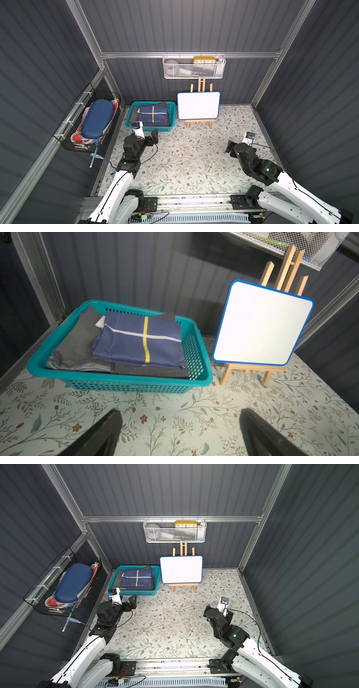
For pointing straight at the wooden easel seen at (285, 268), is the needed shift up or down in the camera frame? -> Go up.
How far is the folded pillowcase seen at (139, 340) from the end of the gripper fingers? -> Roughly 9.9 inches.
Can you see if the teal basket seen at (116, 378) is left of the fingertips? -> Yes
Could you estimate how far the wooden easel seen at (285, 268) is from the camera? -> Close to 12.8 inches.
What is the projected distance from the fingertips to the teal basket seen at (116, 378) along the approach direction? -> Roughly 4.5 inches ahead of the tips.
For alignment with the wooden easel seen at (285, 268), what lateral step should the arm take? -> Roughly 10.9 inches to the right.
